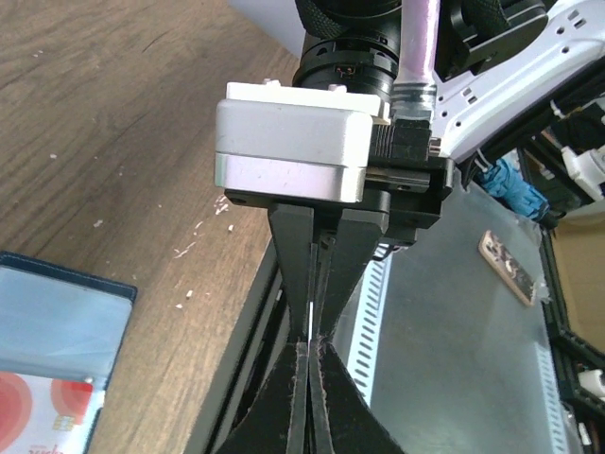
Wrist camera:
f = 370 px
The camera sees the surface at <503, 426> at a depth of 0.499 metres.
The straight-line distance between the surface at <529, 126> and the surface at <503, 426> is 0.526 metres.
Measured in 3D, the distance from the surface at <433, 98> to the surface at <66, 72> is 0.435 metres.
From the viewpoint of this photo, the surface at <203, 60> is 0.522 metres away.
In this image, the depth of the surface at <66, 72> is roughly 0.393 metres.
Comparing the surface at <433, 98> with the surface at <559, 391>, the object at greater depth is the surface at <559, 391>.
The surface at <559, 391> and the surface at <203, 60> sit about 0.769 metres from each other.
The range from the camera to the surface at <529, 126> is 0.694 metres.
